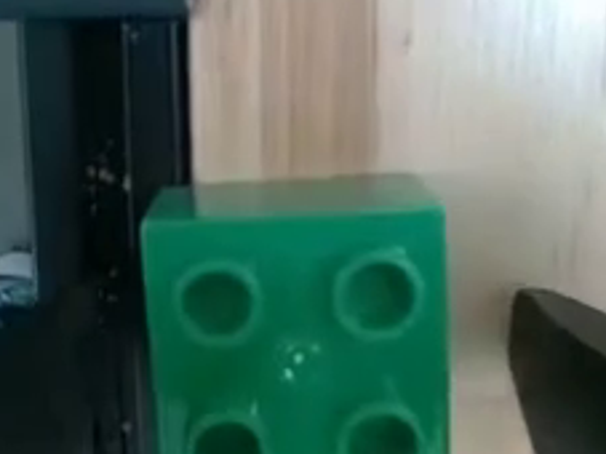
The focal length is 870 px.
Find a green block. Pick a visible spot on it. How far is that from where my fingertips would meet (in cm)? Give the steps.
Where the fingertips would meet: pixel (311, 322), depth: about 10.9 cm
Green block: pixel (294, 265), depth: about 8.9 cm
Forward = object depth - fingertip depth = 8.9 - 10.9 = -2.0 cm
Right of the fingertips: about -0.4 cm
Down from the fingertips: about -0.9 cm
Straight-line distance = sqrt(forward^2 + right^2 + down^2) = sqrt((-2.0)^2 + (-0.4)^2 + (-0.9)^2) = 2.2 cm
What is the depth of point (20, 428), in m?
0.076
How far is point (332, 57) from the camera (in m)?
0.105
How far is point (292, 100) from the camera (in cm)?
10.6
